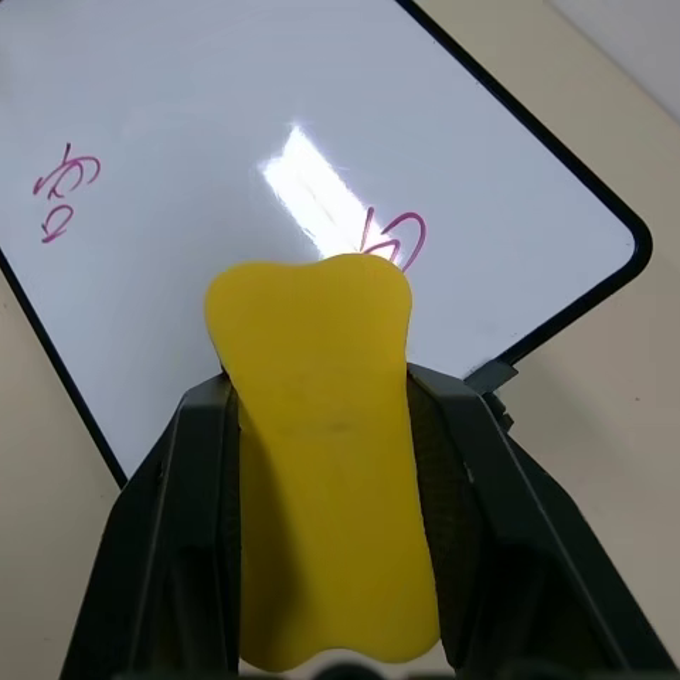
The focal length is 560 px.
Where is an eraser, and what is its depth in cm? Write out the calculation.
Pixel: (319, 424)
Opposite edges: (304, 264), (337, 648)
Span in the image = √((337 - 304)² + (648 - 264)²) = 385 px
Real span ≈ 6.1 cm
Depth = focal length · real span / span in the image = 560 · 6.1 / 385 = 8.9 cm
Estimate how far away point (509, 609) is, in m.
0.063
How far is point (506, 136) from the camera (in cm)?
19.1
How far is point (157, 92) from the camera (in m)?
0.230
